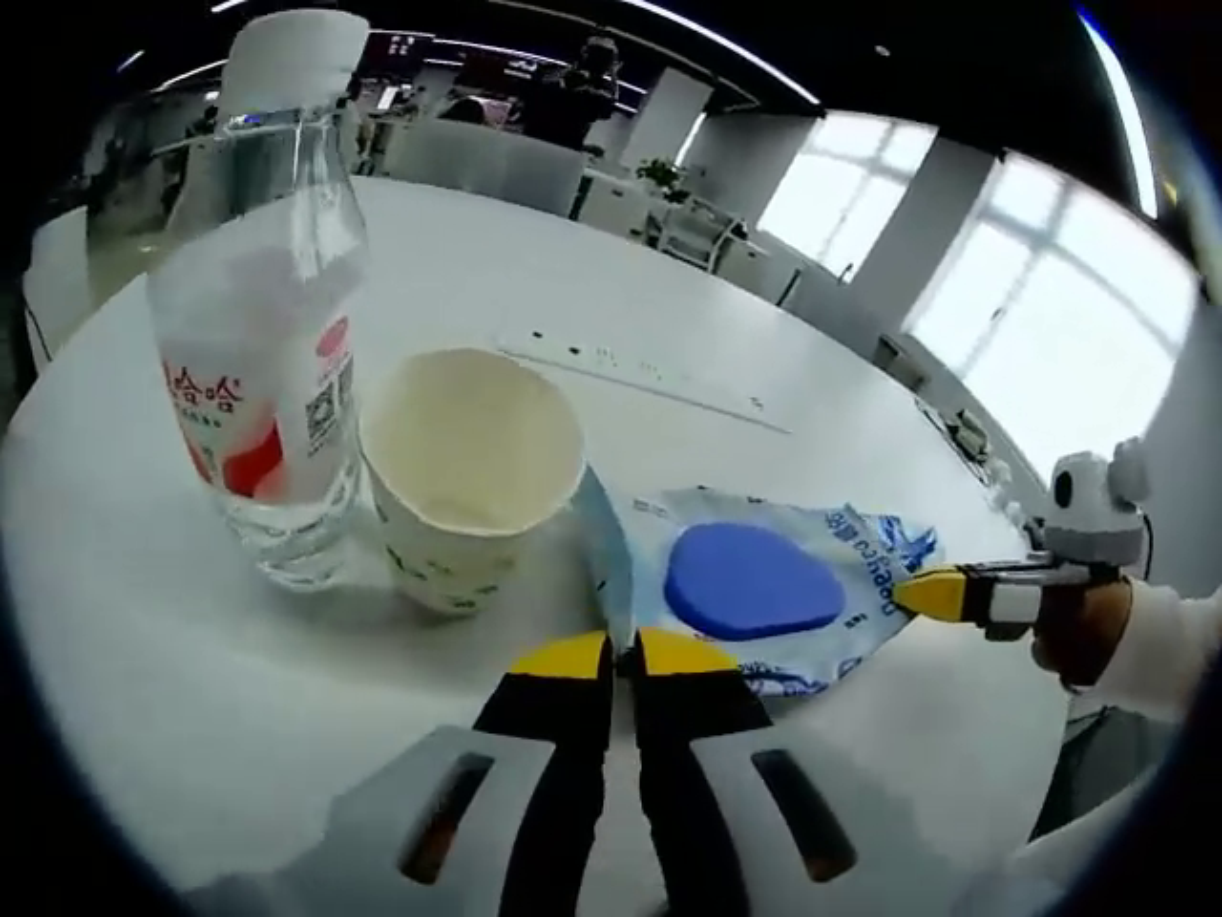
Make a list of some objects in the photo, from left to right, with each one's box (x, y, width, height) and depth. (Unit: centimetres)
- white paper cup: [359, 350, 225, 265], 14.1 cm
- green potted plant: [636, 159, 55, 44], 287.4 cm
- blue oval object: [664, 523, 182, 119], 17.8 cm

